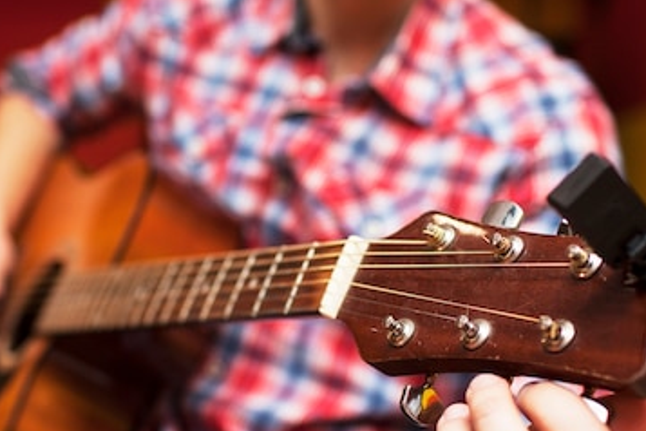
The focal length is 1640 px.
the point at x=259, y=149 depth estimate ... 132 cm
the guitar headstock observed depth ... 93 cm
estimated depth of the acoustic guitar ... 117 cm
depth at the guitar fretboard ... 116 cm
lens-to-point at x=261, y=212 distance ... 131 cm
